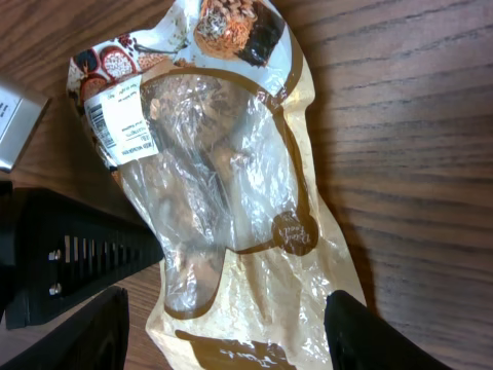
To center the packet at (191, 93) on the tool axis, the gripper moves 2.0 centimeters left and 4.6 centimeters up.
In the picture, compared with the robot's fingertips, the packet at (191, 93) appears higher.
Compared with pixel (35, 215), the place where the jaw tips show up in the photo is lower.
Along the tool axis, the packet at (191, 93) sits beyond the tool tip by 8.1 centimeters.
